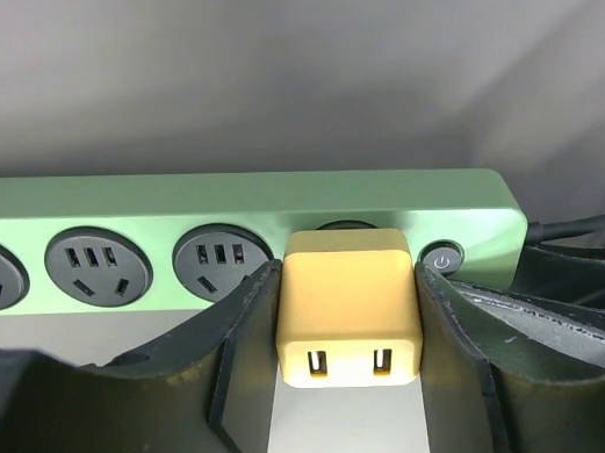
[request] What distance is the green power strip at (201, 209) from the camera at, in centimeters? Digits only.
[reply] 15.6
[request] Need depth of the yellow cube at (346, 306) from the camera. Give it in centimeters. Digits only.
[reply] 12.7
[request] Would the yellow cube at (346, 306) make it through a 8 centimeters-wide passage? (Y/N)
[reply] Y
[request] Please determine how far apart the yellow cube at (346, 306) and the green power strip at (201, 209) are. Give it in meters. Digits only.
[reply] 0.064
